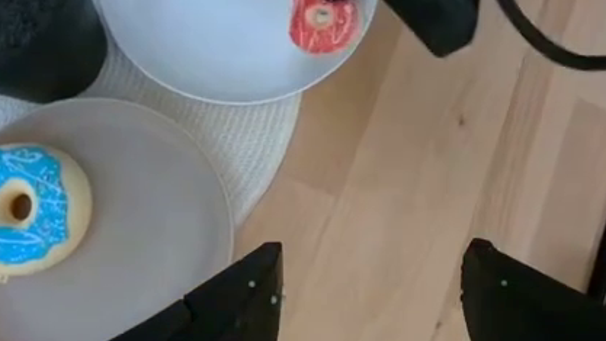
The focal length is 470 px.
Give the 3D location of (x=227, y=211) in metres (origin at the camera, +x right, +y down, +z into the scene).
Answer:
(-0.049, 0.027, 0.309)

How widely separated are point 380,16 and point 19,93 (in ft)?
0.83

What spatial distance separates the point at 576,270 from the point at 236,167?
254 mm

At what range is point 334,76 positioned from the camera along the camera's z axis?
34.7 centimetres

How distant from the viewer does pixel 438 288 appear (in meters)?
0.32

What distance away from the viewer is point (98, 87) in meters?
0.34

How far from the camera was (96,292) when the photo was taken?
311 mm

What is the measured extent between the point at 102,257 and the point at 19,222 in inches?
2.12

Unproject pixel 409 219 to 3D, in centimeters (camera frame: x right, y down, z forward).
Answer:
(7.5, 3.5, 33.1)

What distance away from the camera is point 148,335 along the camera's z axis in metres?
0.06

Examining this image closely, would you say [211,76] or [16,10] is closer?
[16,10]

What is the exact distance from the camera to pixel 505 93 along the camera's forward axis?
35.0 cm

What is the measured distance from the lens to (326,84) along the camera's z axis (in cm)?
34.6

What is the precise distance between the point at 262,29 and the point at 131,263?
189 millimetres

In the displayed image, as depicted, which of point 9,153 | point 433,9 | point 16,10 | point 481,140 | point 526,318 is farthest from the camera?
point 481,140

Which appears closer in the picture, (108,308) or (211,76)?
(108,308)

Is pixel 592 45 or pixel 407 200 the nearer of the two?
pixel 407 200

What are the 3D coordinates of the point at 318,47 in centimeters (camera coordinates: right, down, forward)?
(1.0, -7.7, 29.5)

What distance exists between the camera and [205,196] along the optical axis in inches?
12.66

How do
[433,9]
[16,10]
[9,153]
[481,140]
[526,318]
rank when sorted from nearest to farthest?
[526,318]
[433,9]
[16,10]
[9,153]
[481,140]

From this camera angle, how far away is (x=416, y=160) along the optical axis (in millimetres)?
338

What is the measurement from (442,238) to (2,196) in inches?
11.44

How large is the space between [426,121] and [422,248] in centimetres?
9.3
